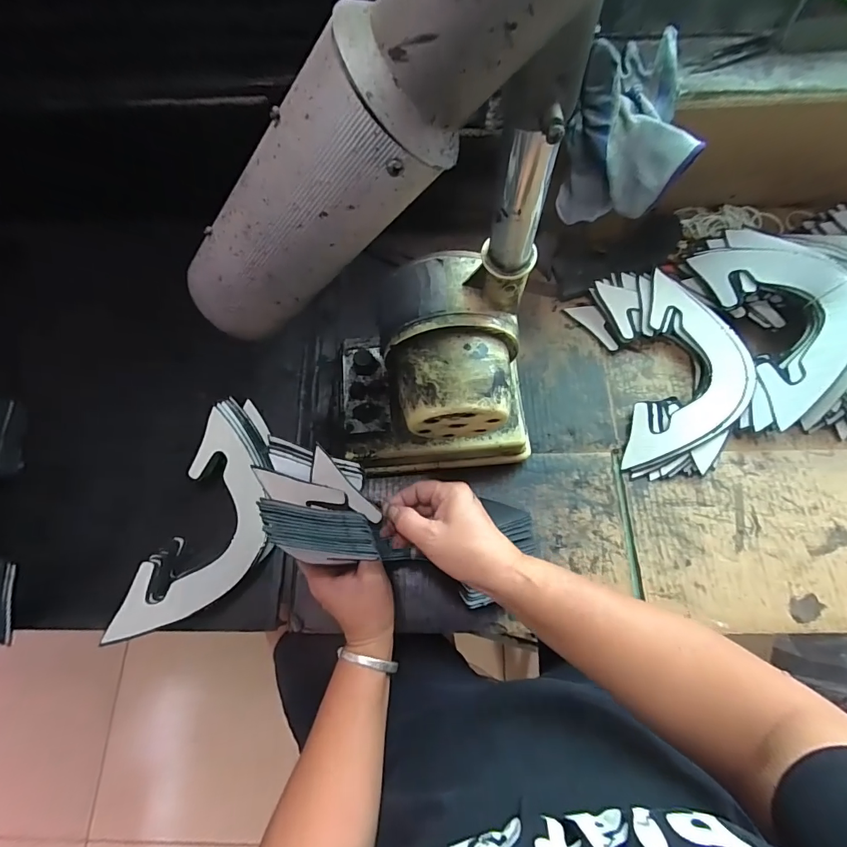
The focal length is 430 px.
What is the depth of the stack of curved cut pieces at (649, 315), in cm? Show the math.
Edge pixels: (630, 274), (700, 475)
Real size ≈ 26.9 cm
Apparent size = √((700 − 630)² + (475 − 274)²) = 213 px
Depth = focal length × real size ÷ apparent size = 430 × 26.9 ÷ 213 = 54.3 cm
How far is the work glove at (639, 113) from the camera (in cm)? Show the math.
Edge pixels: (629, 41), (629, 218)
Real size ≈ 19.2 cm
Apparent size = 218 − 41 = 177 px
Depth = focal length × real size ÷ apparent size = 430 × 19.2 ÷ 177 = 46.6 cm
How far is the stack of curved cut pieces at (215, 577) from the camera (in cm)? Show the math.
Edge pixels: (248, 402), (132, 638)
Real size ≈ 29.7 cm
Apparent size = √((248 − 132)² + (638 − 402)²) = 263 px
Depth = focal length × real size ÷ apparent size = 430 × 29.7 ÷ 263 = 48.6 cm
